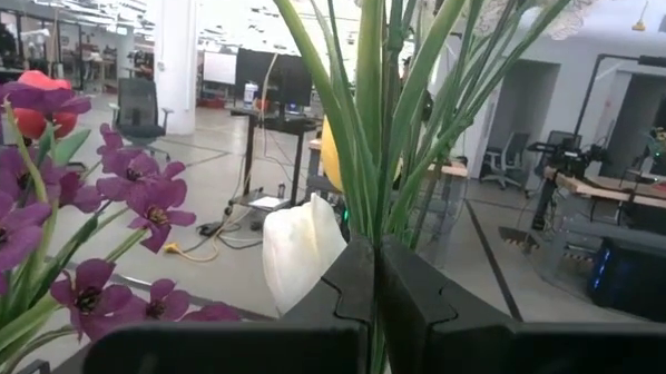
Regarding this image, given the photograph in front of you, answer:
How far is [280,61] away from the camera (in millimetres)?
3092

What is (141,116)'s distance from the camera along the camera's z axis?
15.463 feet

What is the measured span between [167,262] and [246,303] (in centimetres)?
70.5

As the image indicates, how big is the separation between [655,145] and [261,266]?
10.571ft

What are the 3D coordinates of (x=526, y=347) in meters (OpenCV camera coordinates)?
(0.019, 0.016, 0.034)

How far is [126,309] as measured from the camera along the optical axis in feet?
0.527

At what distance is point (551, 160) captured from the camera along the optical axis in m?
3.360

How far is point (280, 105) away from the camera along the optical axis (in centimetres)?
314.0

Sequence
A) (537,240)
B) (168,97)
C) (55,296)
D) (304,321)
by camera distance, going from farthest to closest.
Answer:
(168,97) → (537,240) → (55,296) → (304,321)

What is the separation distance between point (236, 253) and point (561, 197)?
9.175ft

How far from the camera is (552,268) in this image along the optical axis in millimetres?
3035

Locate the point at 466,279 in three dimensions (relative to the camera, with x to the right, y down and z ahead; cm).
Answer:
(106.3, 74.2, 286.4)

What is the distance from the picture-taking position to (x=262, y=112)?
3.116m

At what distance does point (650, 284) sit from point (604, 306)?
34.6 cm

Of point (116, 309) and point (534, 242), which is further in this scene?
point (534, 242)

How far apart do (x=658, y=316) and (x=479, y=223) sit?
1.859 m

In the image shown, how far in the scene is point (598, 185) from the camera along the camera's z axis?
2739 mm

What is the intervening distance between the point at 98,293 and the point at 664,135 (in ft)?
12.443

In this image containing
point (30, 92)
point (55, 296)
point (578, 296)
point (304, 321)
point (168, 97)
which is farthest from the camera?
point (168, 97)

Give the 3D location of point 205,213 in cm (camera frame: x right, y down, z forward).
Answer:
(-115.5, 23.6, 329.4)

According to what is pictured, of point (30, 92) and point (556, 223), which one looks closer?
point (30, 92)

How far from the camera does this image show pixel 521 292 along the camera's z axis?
9.132ft

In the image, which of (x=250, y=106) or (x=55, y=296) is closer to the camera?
(x=55, y=296)
